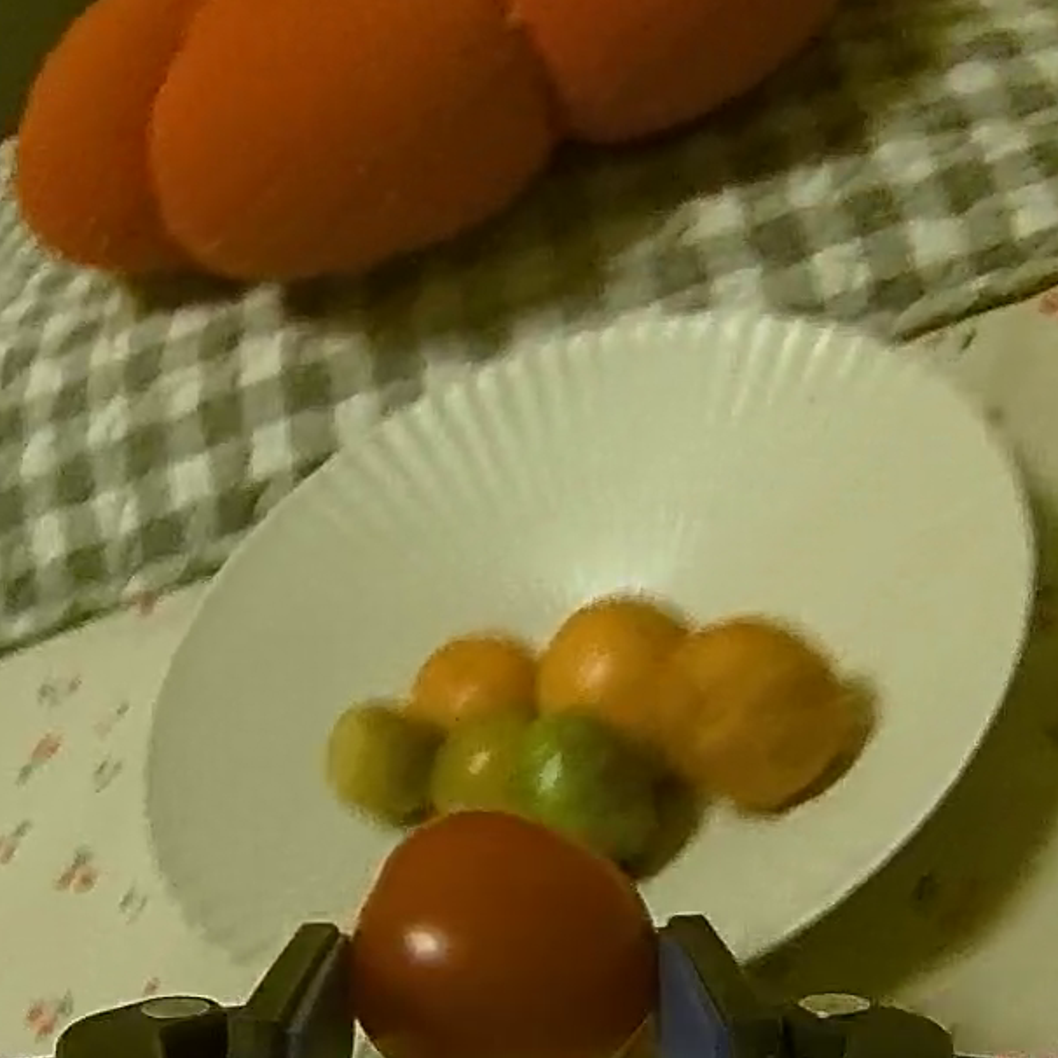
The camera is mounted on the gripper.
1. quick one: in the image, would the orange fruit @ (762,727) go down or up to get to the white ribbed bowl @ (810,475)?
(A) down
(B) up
B
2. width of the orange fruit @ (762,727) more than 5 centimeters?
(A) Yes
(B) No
B
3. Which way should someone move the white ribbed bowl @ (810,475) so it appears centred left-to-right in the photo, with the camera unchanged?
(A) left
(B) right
A
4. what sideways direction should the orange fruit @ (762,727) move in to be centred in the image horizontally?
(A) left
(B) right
A
